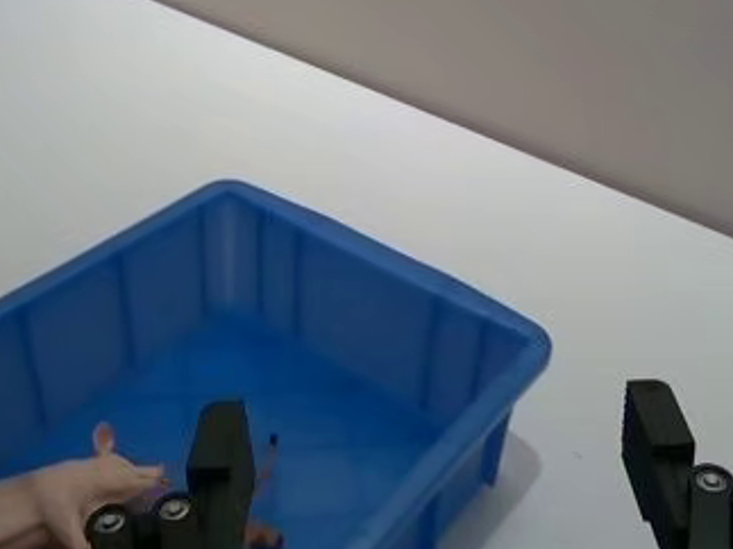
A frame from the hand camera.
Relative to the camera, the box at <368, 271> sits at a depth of 15.2 inches.
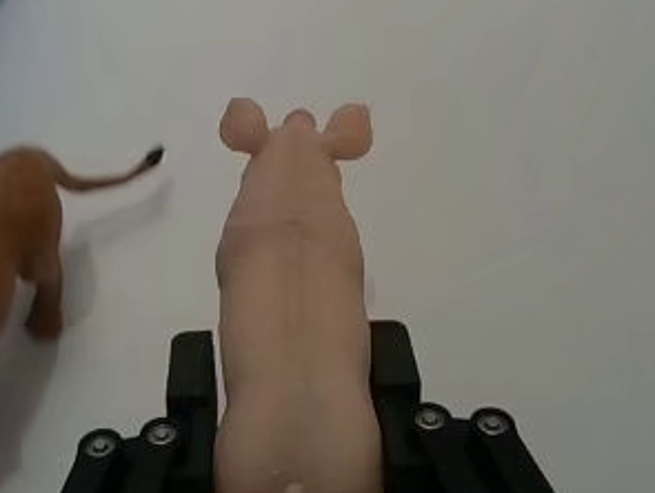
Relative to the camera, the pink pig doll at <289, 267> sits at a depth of 6.4 inches.
